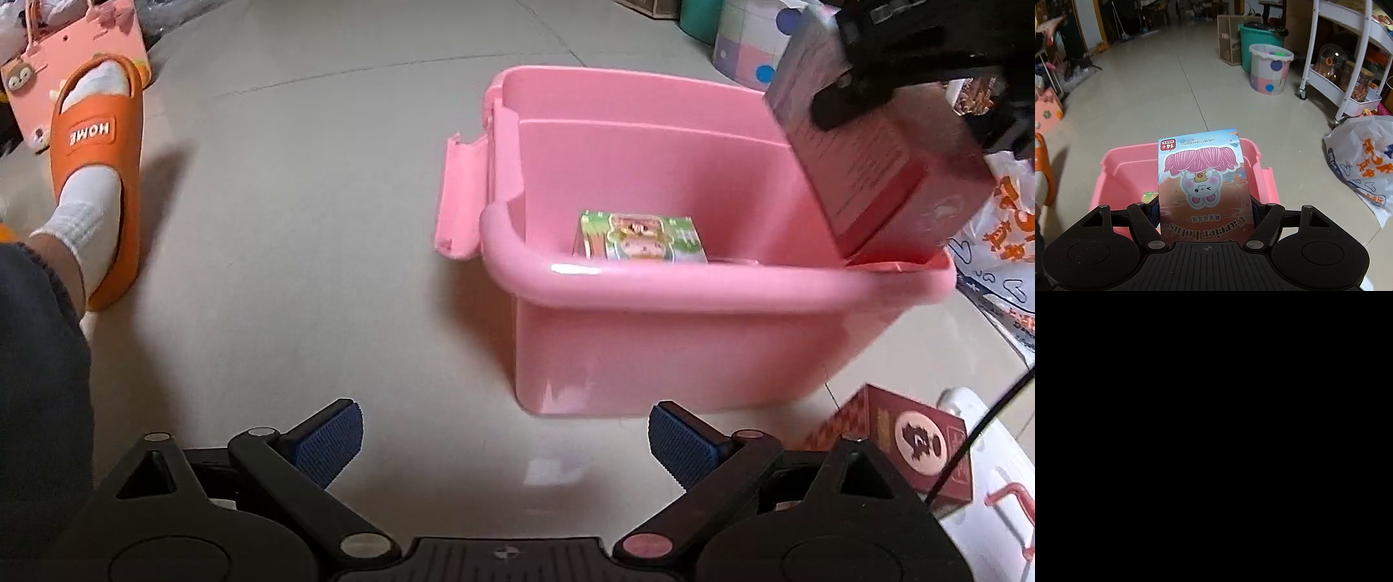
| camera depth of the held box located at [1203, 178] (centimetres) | 11.1 |
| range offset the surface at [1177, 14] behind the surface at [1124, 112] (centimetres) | 262.2 |
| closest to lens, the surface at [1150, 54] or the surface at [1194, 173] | surface at [1194, 173] |
